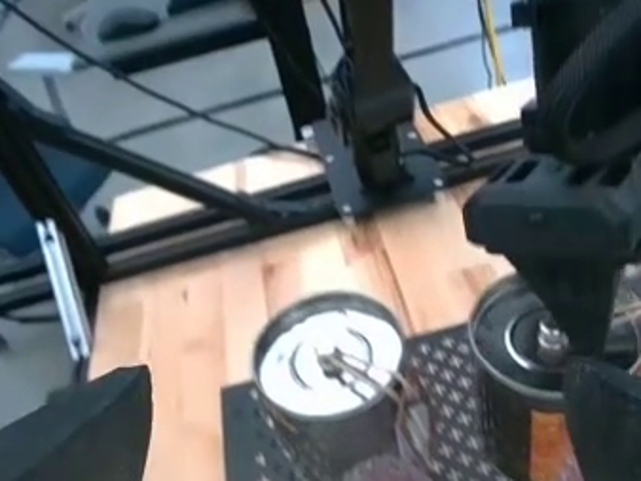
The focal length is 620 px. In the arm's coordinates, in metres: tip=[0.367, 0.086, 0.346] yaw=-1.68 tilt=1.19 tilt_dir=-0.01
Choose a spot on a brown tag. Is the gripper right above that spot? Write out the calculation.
Brown tag: pixel (549, 430)
Where the gripper would land: below the picture
Error right in the picture ≈ 0.060 m
Error up in the picture ≈ 0.089 m
Picture right, in the arm's axes = (cos(yaw), sin(yaw)) = (cos(-1.68), sin(-1.68)) = (-0.109, -0.994)
Picture up, in the arm's axes = (-sin(yaw), cos(yaw)) = (0.994, -0.109)
Move = error right × picture right + error up × picture up = 0.060 × (-0.109, -0.994) + 0.089 × (0.994, -0.109) = (0.082, -0.069) m
Target = tip + move = (0.367, 0.086) + (0.082, -0.069) = (0.449, 0.017) m
Length of the move = √(0.082² + (-0.069)²) = 0.107 m
Lined up (within 0.02 m)? 0.107 ≥ 0.02, so no
